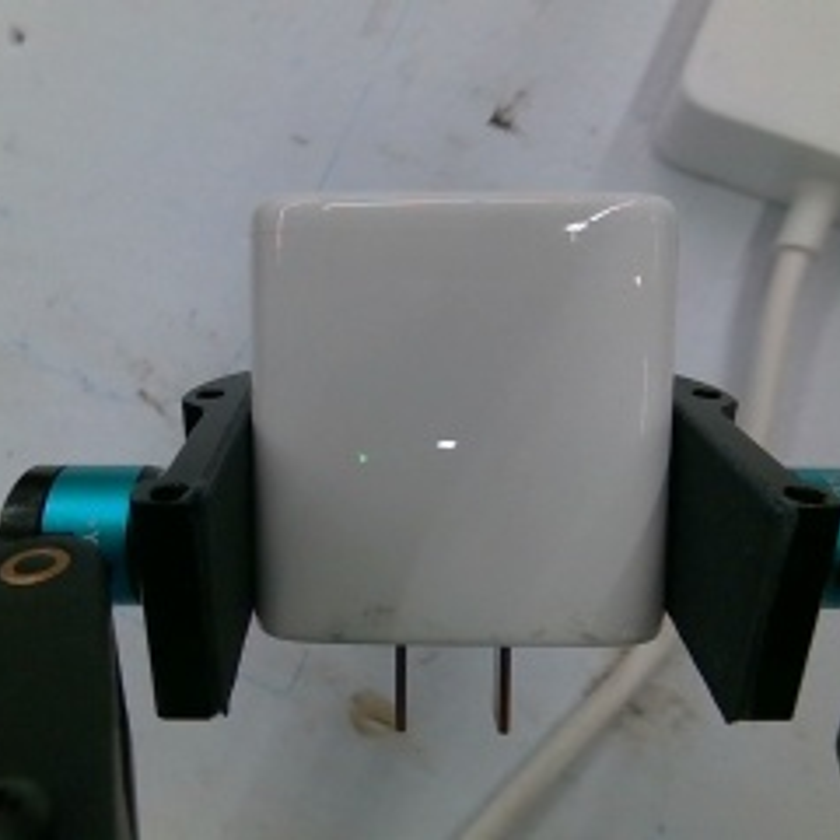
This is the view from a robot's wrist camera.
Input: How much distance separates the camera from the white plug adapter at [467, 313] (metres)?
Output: About 0.087 m
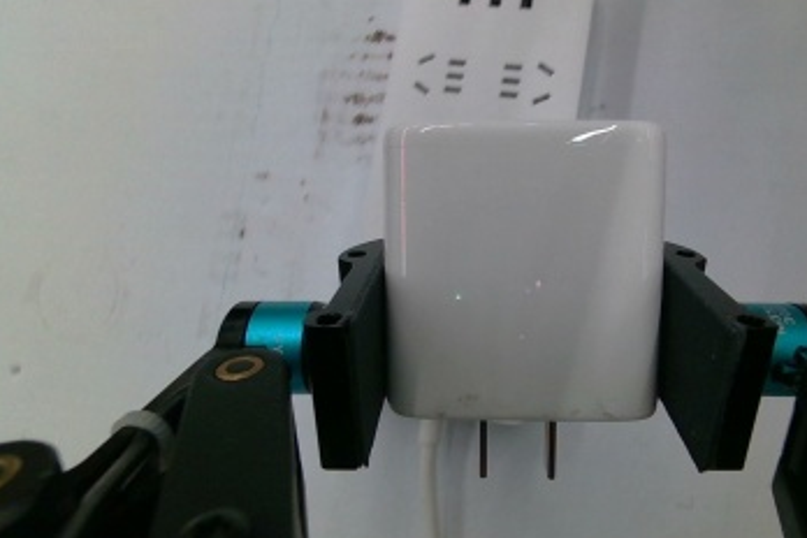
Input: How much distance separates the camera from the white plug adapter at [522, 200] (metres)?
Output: About 0.086 m
